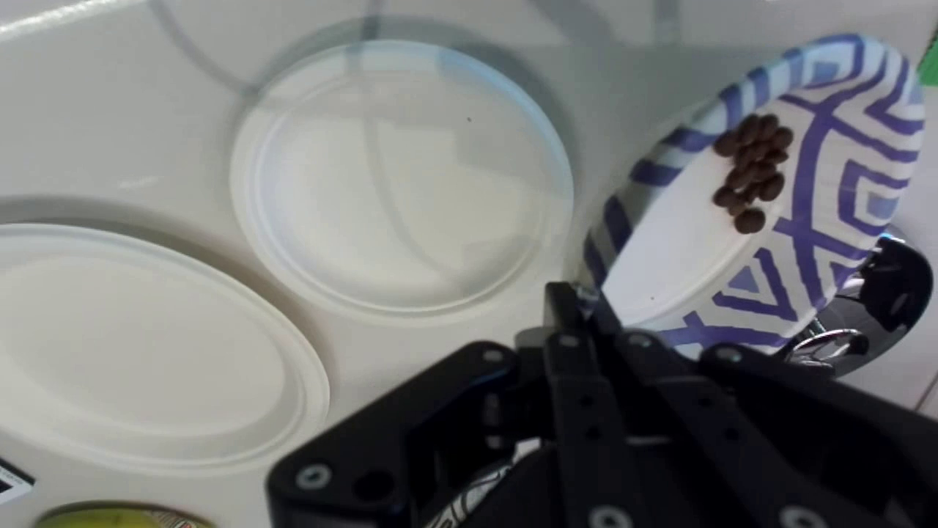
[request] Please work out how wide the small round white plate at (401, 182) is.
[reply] Probably around 145 millimeters.
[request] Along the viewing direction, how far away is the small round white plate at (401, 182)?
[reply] Depth: 239 millimeters.
